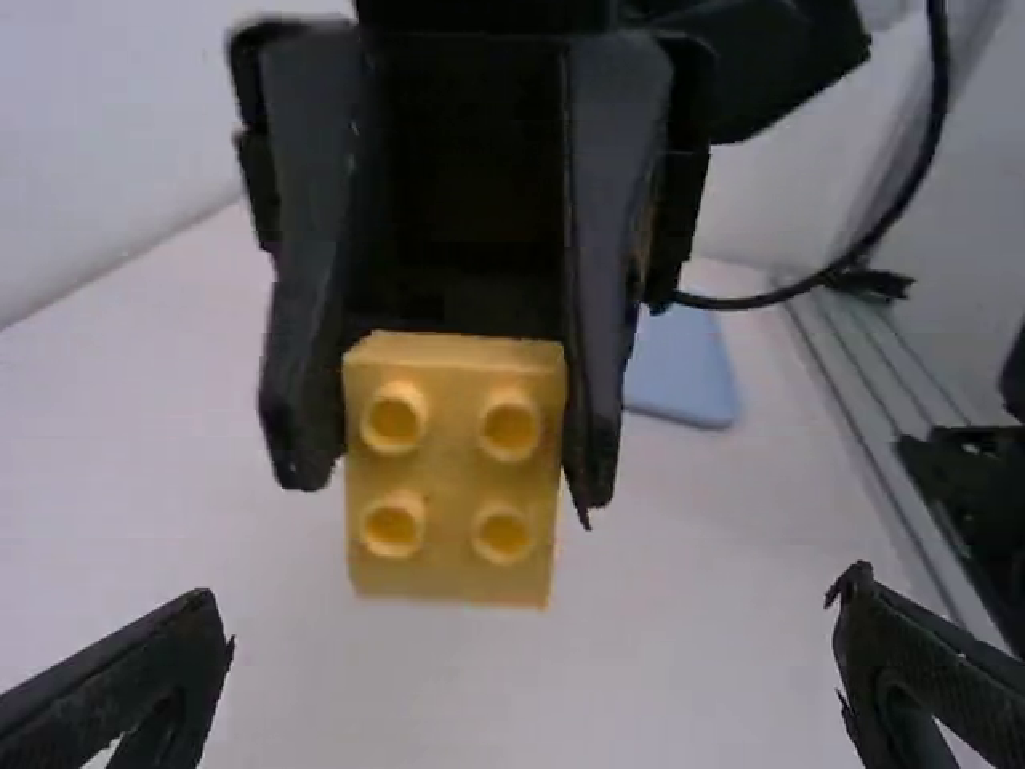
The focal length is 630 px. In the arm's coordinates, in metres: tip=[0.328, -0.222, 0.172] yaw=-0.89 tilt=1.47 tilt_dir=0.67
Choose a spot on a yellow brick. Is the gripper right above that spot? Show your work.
Yellow brick: pixel (455, 468)
Where the gripper would land: (529, 617)
Error right in the picture: about -0.013 m
Error up in the picture: about 0.006 m
Picture right, in the arm's axes = (cos(yaw), sin(yaw)) = (cos(-0.89), sin(-0.89)) = (0.629, -0.777)
Picture up, in the arm's axes = (-sin(yaw), cos(yaw)) = (0.777, 0.629)
Move = error right * picture right + error up * picture up = -0.013 * (0.629, -0.777) + 0.006 * (0.777, 0.629) = (-0.004, 0.014) m
Goal = tip + move = (0.328, -0.222) + (-0.004, 0.014) = (0.324, -0.208) m
Distance to move = sqrt((-0.004)^2 + 0.014^2) = 0.015 m
Lined up (within 0.02 m)? 0.015 < 0.02, so yes
